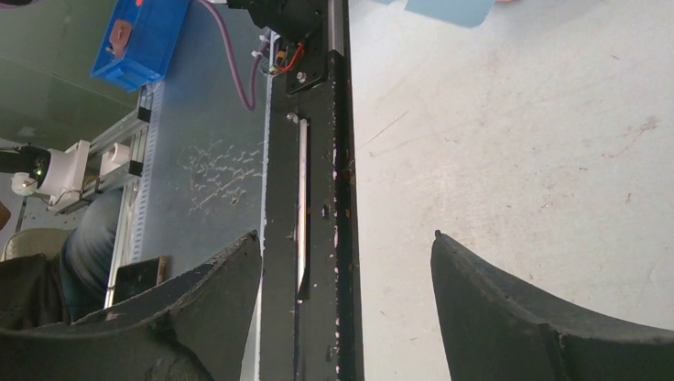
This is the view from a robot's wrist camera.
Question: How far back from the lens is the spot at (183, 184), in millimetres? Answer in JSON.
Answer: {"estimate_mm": 685}

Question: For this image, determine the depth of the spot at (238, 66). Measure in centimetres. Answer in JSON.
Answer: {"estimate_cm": 66.4}

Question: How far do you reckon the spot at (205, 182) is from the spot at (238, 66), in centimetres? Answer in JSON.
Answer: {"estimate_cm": 20.1}

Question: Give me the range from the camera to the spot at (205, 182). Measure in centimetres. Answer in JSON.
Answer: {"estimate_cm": 64.2}

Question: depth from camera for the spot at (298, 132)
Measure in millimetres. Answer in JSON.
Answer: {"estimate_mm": 523}

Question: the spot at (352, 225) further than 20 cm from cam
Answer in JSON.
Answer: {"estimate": true}

